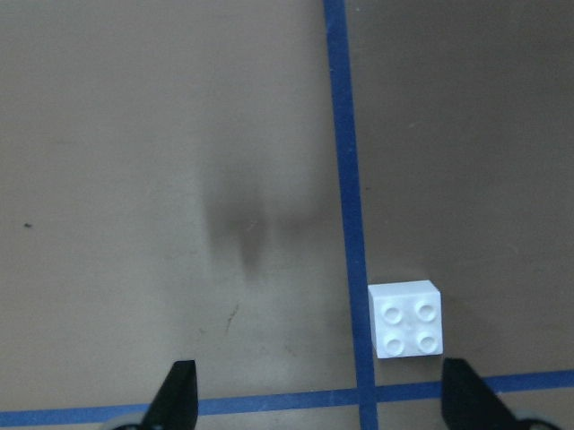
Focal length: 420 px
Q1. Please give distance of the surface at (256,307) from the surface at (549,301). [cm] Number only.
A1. 15.4

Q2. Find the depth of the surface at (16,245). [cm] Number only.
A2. 22.7

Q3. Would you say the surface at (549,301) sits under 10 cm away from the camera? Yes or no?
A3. No

